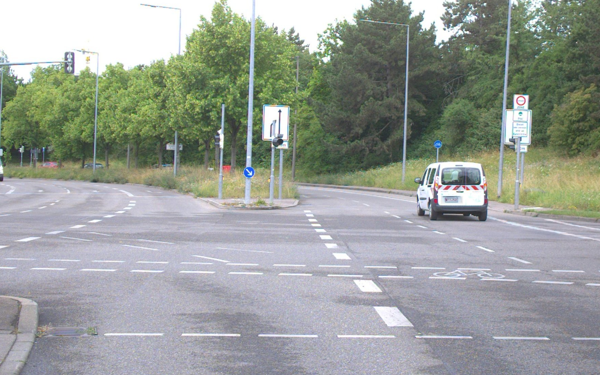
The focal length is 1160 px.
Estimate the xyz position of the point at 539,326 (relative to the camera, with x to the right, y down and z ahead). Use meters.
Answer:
(2.31, 1.33, 11.24)

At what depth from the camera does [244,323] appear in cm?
1111

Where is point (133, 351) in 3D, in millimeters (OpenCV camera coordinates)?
(-1357, 1323, 9473)

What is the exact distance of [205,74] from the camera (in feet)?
200

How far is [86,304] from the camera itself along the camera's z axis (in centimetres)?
1232

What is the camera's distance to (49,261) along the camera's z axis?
58.9 ft

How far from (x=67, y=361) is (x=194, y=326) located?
1.97 m

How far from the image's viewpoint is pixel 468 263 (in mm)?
18879

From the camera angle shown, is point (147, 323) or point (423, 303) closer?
point (147, 323)

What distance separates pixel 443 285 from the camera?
15.2 meters

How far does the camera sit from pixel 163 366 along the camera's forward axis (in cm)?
870

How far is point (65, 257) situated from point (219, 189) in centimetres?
3591

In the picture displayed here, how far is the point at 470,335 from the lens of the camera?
10.4 m

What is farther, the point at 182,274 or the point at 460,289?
the point at 182,274

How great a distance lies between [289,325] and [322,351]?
1.43 metres

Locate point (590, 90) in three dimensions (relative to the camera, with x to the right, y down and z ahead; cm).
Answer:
(1807, -599, 7243)

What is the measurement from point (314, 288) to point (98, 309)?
3301mm

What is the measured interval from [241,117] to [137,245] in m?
41.7

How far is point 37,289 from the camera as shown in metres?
13.7

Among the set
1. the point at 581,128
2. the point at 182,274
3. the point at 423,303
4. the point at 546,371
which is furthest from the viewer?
the point at 581,128

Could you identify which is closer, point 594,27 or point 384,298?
point 384,298

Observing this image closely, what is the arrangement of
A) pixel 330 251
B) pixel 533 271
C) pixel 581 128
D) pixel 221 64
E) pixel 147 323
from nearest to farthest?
1. pixel 147 323
2. pixel 533 271
3. pixel 330 251
4. pixel 221 64
5. pixel 581 128

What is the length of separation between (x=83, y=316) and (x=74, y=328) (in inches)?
27.6
